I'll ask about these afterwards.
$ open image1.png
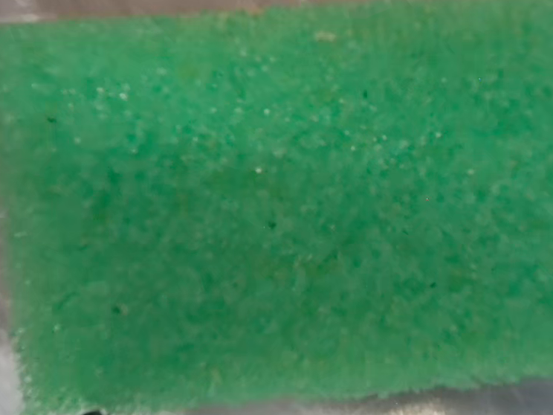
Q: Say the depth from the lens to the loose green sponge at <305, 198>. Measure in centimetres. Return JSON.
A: {"estimate_cm": 10.9}
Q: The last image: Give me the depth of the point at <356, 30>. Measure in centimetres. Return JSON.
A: {"estimate_cm": 10.1}
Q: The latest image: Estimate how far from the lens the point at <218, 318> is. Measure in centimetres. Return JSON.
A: {"estimate_cm": 11.8}
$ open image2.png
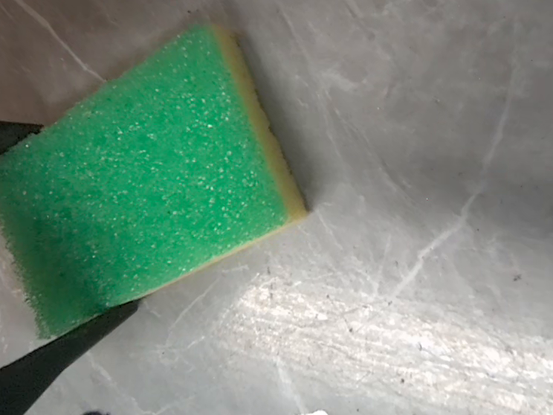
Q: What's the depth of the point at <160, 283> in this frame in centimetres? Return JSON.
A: {"estimate_cm": 19.5}
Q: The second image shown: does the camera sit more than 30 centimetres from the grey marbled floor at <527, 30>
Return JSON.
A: {"estimate": false}
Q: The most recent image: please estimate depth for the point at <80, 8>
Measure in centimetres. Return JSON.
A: {"estimate_cm": 21.4}
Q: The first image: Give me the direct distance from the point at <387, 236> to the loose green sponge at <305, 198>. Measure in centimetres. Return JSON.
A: {"estimate_cm": 1.9}
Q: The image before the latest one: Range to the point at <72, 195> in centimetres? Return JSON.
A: {"estimate_cm": 11.8}
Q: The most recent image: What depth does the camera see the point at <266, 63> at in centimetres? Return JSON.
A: {"estimate_cm": 17.9}
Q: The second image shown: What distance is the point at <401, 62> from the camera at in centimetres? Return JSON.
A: {"estimate_cm": 15.6}
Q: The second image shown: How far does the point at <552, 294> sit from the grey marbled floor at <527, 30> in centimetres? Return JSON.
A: {"estimate_cm": 7.7}
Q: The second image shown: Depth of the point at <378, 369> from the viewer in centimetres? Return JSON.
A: {"estimate_cm": 17.7}
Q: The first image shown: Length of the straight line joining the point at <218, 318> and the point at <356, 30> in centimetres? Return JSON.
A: {"estimate_cm": 6.6}
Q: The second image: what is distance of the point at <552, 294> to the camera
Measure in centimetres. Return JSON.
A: {"estimate_cm": 14.5}
